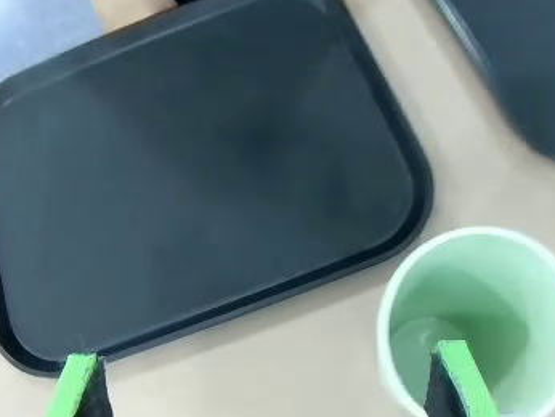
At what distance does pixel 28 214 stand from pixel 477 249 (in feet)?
1.114

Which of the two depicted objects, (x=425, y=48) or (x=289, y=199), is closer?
(x=289, y=199)

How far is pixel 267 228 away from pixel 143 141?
121mm

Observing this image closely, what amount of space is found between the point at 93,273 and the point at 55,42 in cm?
136.4

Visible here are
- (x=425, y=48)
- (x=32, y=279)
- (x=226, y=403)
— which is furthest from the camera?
(x=425, y=48)

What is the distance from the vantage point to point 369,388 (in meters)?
0.366

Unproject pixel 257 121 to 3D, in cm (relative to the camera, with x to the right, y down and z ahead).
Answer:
(-1.5, -6.6, 43.6)

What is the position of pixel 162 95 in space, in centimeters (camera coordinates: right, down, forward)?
(-9.2, -9.1, 45.4)

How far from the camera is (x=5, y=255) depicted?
421 mm

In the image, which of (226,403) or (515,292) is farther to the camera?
(226,403)

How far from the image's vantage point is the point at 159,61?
1.527 ft

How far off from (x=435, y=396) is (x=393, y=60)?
1.189ft

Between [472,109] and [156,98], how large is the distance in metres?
0.249

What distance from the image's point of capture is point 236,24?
47.1 centimetres

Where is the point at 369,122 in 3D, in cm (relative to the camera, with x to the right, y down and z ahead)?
(6.9, -6.4, 42.8)

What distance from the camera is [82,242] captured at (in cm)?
41.7

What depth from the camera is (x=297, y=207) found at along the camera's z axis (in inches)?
16.14

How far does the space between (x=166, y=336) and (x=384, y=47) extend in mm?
279

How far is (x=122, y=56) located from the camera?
1.550ft

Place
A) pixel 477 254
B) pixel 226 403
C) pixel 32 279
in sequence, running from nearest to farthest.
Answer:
pixel 477 254, pixel 226 403, pixel 32 279

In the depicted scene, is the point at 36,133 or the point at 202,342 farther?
the point at 36,133

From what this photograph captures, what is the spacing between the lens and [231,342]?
0.386 meters

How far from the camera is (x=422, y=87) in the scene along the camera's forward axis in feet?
1.434
